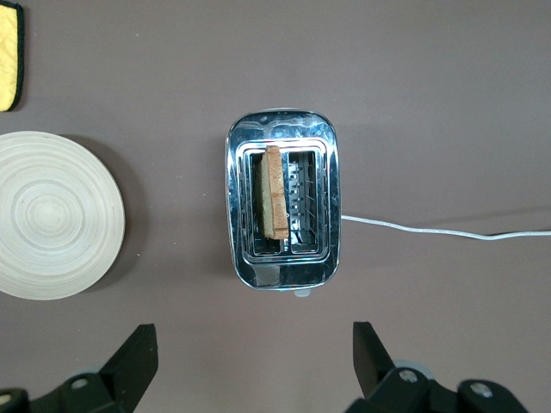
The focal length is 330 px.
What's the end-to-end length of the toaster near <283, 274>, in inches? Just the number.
9.7
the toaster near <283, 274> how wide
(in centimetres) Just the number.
15.5
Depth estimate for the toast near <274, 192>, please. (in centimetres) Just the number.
40.3
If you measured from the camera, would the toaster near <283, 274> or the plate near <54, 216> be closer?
toaster
